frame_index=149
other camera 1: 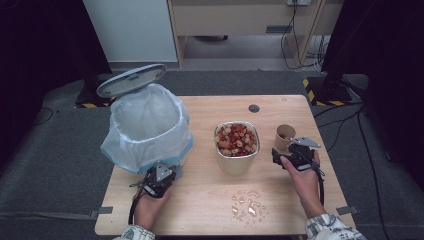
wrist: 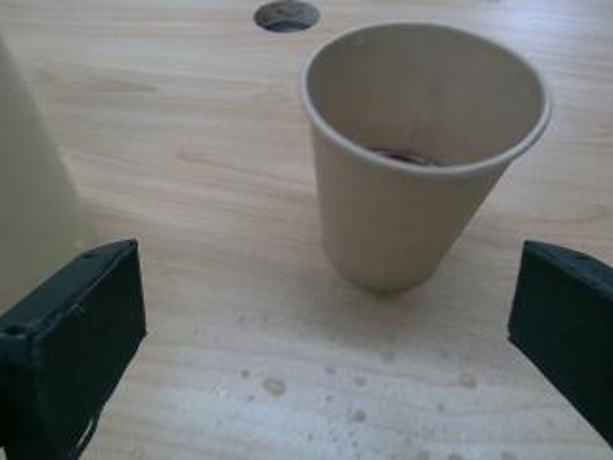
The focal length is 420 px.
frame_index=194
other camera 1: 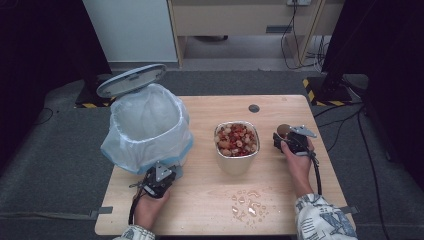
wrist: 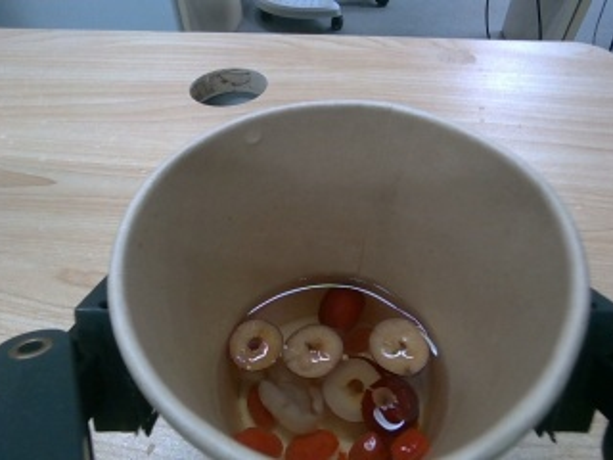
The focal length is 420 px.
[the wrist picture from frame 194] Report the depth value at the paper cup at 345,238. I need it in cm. 12.7 centimeters.
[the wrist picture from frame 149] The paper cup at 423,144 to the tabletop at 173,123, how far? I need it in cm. 14.2 centimeters.
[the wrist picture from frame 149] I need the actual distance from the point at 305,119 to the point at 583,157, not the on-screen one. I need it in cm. 15.0 centimeters.
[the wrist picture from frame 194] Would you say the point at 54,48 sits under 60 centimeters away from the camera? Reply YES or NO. YES.
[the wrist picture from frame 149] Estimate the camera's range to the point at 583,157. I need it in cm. 22.4 centimeters.
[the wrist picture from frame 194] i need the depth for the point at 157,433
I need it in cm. 12.2 centimeters.
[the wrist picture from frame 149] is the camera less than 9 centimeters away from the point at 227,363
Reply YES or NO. NO.
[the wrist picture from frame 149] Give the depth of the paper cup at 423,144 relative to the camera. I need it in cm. 18.1 centimeters.
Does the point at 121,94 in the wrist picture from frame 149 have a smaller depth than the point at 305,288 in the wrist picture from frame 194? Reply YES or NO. NO.
